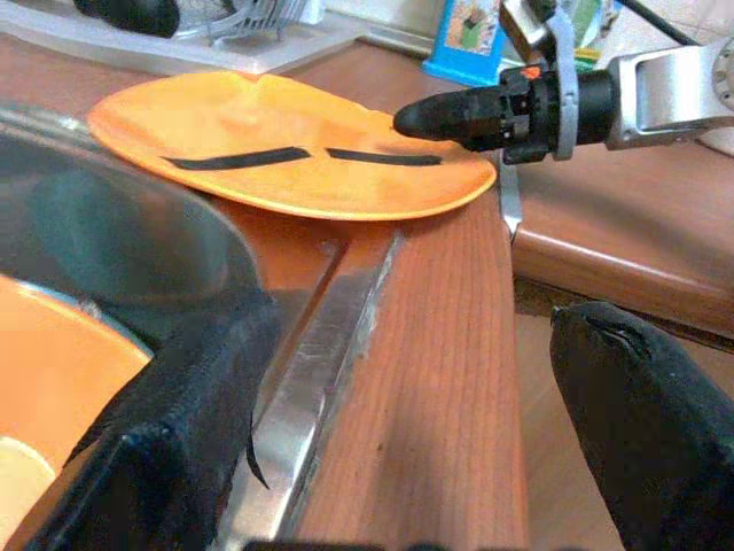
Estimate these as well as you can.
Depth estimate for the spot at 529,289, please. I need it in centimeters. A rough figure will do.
Maybe 33 centimeters.
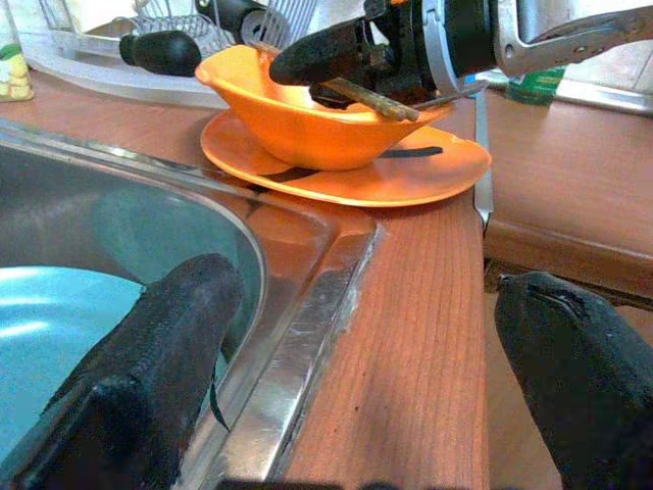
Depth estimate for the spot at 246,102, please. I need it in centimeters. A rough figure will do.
Maybe 24 centimeters.
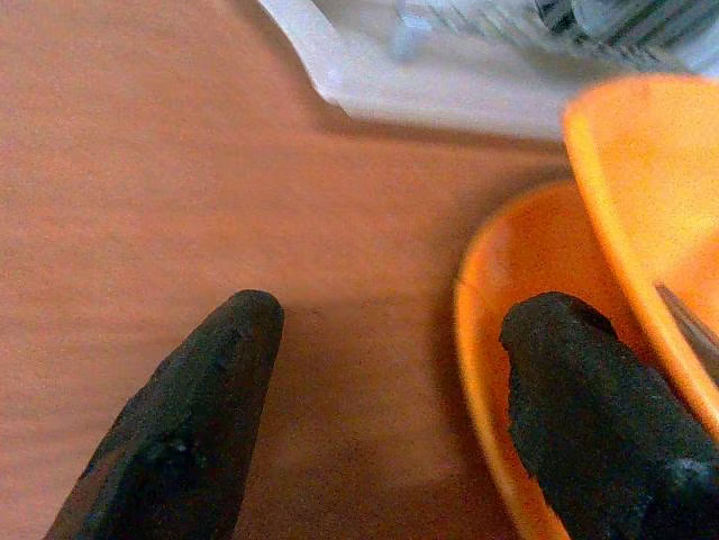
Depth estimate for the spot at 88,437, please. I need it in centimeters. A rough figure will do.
Maybe 9 centimeters.
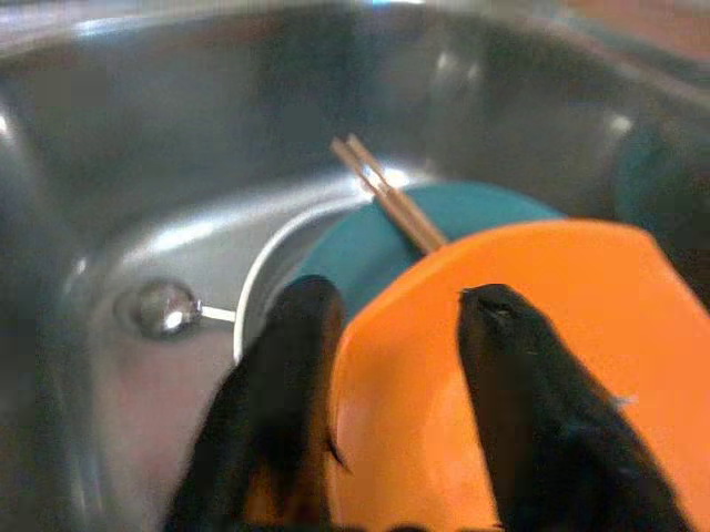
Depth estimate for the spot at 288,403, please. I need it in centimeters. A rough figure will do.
Maybe 6 centimeters.
